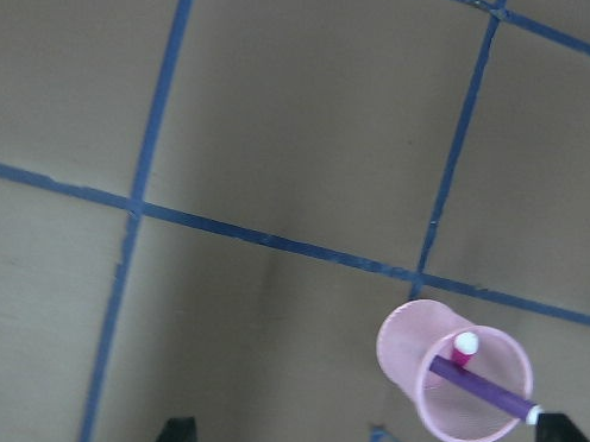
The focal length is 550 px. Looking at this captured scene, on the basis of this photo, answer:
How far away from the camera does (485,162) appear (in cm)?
47.8

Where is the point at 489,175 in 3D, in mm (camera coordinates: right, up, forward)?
(171, 40, 480)

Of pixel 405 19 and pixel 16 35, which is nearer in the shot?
pixel 16 35

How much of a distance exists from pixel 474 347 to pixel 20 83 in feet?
1.226

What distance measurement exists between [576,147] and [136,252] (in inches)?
15.49

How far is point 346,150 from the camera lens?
457mm

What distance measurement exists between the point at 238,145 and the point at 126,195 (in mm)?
95

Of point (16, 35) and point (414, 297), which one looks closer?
point (16, 35)

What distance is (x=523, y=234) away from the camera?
0.491m

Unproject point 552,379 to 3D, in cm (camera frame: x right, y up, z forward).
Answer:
(24.4, -15.1, 51.1)

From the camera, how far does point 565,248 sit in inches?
19.65

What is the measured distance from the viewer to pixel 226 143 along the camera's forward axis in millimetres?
442

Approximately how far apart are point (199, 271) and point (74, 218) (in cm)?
10.3

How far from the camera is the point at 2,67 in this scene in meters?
0.411

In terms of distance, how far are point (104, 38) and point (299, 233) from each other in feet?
0.689

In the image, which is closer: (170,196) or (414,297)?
(170,196)

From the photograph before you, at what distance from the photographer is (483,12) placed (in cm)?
46.4

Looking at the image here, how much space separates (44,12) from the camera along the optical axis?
1.350ft

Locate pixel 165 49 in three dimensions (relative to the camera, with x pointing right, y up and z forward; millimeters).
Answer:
(-98, 131, 427)

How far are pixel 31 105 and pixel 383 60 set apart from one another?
0.898 feet

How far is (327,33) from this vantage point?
0.445 meters
